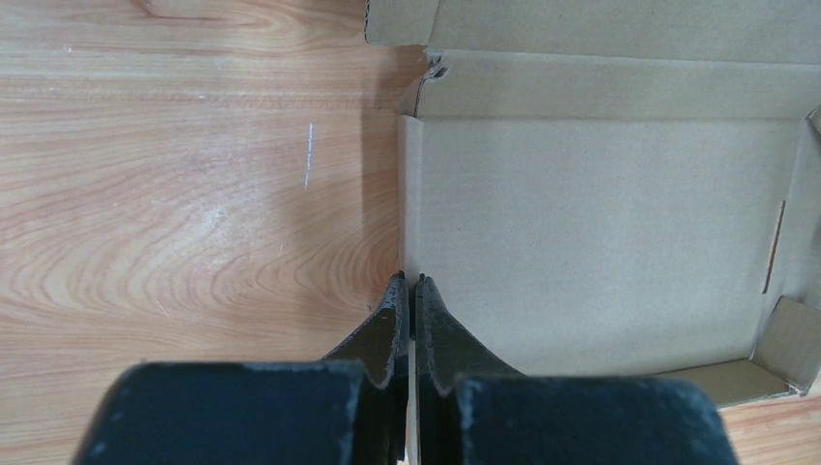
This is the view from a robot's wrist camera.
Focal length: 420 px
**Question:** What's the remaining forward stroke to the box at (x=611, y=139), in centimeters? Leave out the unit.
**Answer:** 6.4

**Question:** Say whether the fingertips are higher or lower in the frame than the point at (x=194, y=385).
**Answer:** higher

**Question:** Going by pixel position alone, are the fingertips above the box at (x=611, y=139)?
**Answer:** no

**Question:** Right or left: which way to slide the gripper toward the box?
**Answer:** right

